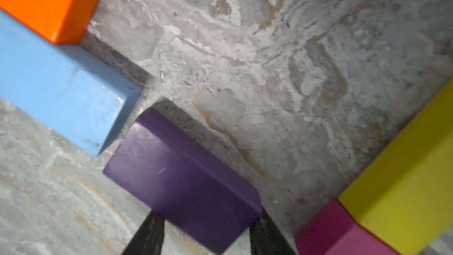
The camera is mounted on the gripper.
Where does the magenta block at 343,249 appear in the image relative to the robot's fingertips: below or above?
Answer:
Below.
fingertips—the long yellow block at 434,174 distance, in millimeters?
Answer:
Roughly 87 mm.
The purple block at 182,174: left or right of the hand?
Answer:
Left.
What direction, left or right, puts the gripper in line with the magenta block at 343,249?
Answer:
Right.
